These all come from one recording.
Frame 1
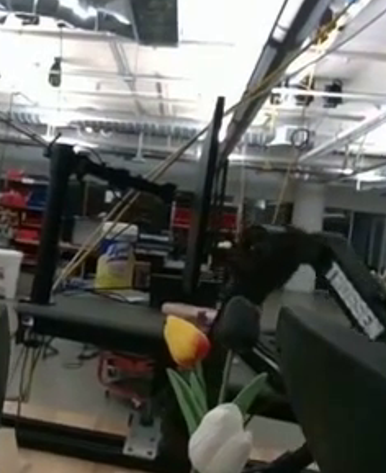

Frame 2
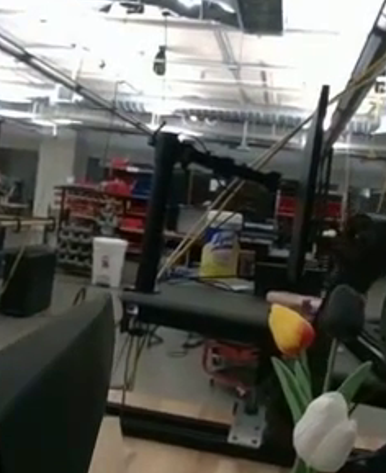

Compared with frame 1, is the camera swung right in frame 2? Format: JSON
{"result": "no"}
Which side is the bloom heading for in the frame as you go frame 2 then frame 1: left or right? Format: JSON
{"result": "left"}
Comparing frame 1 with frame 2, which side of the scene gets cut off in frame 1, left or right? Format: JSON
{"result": "left"}
